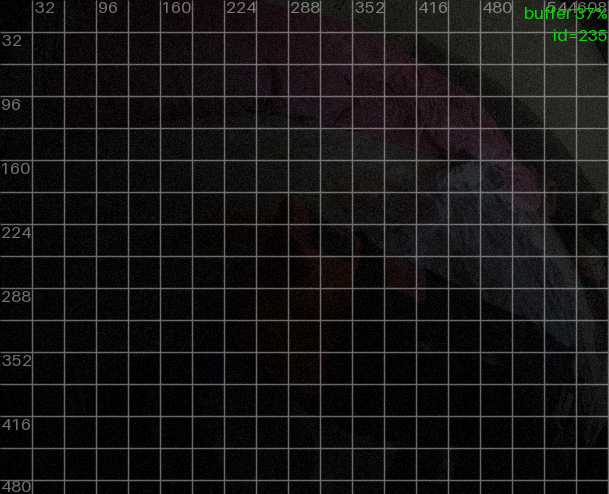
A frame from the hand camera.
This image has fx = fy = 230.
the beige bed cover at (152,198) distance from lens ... 5.8 inches
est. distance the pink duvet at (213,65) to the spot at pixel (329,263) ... 9.4 inches
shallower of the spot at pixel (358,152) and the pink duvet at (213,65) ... the pink duvet at (213,65)
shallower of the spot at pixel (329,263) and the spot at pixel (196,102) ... the spot at pixel (329,263)
